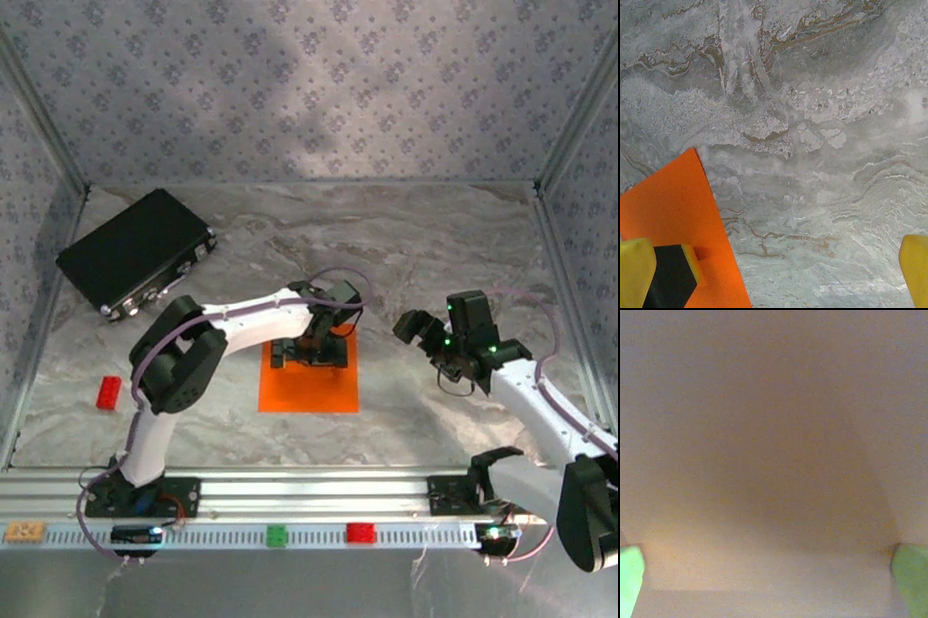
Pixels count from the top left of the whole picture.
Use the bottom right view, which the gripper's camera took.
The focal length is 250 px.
With respect to the gripper tips, the lateral displacement of the paper at x=760, y=438 is 0.1 inches to the left.
